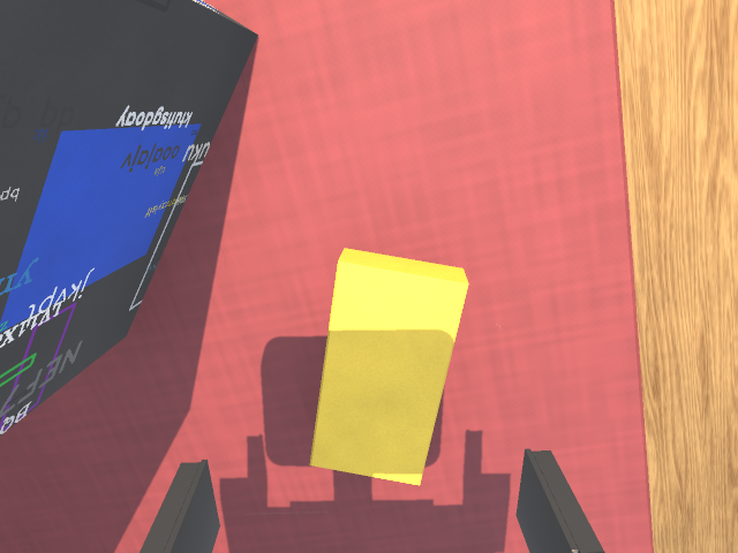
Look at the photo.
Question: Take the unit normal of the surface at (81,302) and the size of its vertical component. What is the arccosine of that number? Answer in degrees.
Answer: 90

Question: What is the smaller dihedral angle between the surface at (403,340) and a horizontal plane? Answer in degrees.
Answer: 0

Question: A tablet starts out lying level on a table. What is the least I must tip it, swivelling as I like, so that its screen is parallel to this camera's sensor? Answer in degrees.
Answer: 20

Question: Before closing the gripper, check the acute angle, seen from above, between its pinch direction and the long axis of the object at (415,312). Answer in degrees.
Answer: 80

